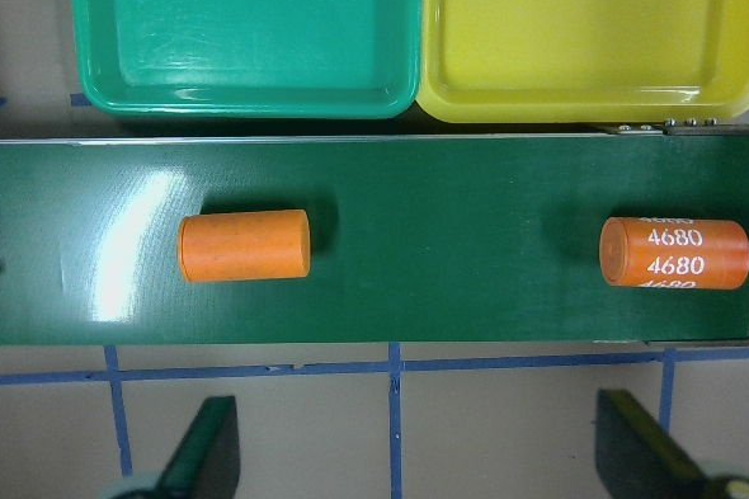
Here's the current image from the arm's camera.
How far is the plain orange cylinder near x=258, y=244 displaced sideways from the gripper fingers in cm? Round it. Return JSON. Use signs: + is right.
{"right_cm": -9}
what's the forward distance to the plain orange cylinder near x=258, y=244 from the fingertips along the tool axis
In cm, please. Round it. Return JSON.
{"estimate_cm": 23}
